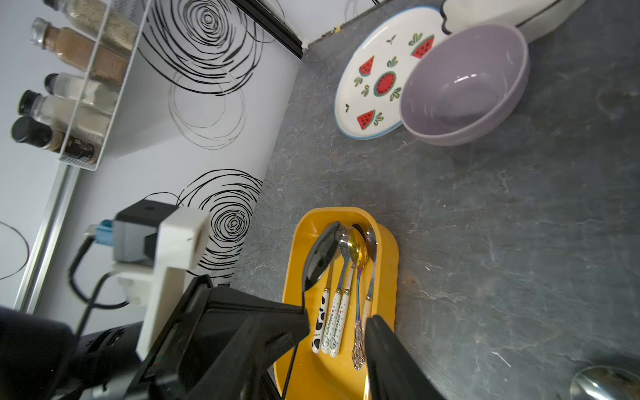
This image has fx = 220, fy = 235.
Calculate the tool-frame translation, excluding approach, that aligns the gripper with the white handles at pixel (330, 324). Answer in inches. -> 0.9 inches right; 8.4 inches down.
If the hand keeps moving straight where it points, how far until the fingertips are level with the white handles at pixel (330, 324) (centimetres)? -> 15.5 centimetres.
